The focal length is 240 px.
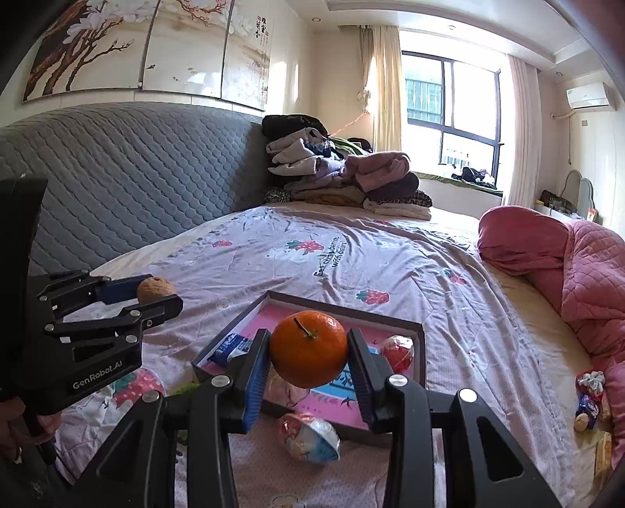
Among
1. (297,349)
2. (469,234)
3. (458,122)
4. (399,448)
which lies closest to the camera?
(399,448)

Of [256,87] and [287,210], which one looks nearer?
[287,210]

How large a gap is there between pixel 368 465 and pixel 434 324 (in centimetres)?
31.2

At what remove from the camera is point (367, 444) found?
0.218m

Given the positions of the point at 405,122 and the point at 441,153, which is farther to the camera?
the point at 441,153

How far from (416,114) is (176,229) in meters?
3.376

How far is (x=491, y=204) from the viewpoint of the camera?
7.171ft

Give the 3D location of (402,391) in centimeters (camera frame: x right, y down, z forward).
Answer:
(3.0, 3.8, 6.6)

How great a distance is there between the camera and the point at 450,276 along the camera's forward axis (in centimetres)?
57.2

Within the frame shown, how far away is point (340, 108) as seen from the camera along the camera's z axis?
231.9 cm

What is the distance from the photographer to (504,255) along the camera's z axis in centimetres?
62.8

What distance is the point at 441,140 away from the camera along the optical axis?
2.611 meters

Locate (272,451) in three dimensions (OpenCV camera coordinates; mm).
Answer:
(-42, 194, 207)

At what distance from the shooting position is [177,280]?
20.57 inches

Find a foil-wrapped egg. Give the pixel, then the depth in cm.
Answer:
[309,438], 18.6 cm

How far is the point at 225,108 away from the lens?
4.033 feet

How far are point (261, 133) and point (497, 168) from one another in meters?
3.239

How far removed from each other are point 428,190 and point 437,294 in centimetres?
245.4

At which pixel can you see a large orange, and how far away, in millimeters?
(309, 354), 99 millimeters
